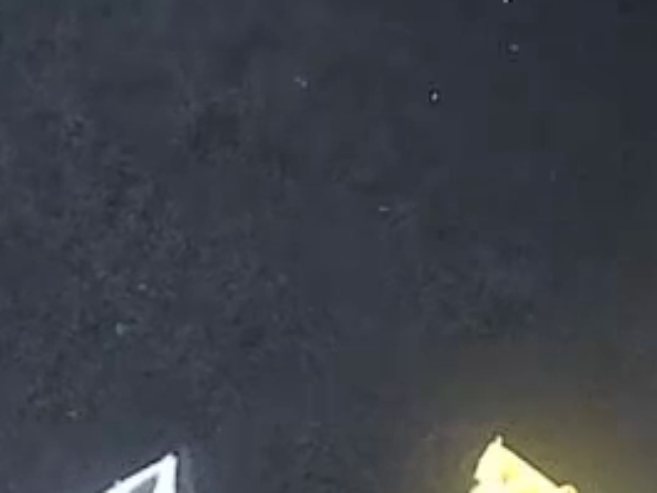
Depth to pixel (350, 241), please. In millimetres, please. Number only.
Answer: 218
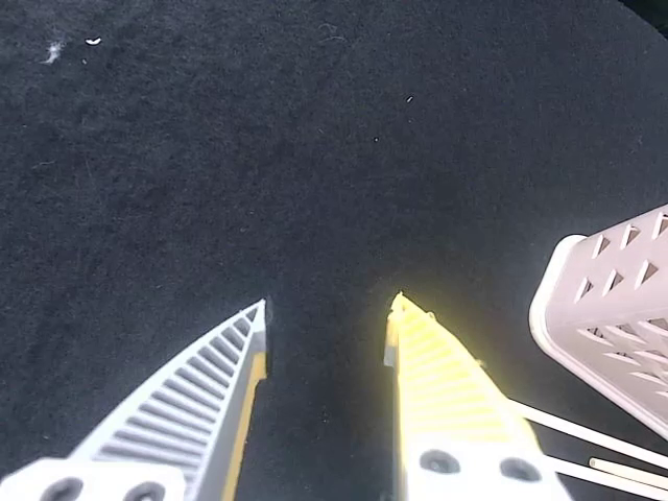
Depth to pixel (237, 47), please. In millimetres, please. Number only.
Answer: 231
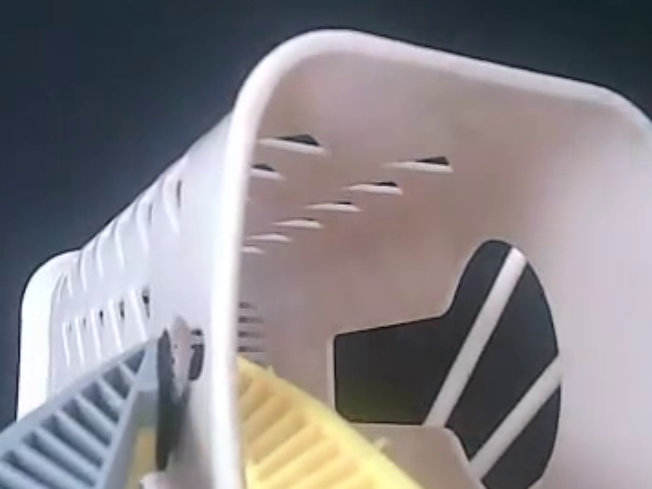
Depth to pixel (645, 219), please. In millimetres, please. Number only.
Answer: 156
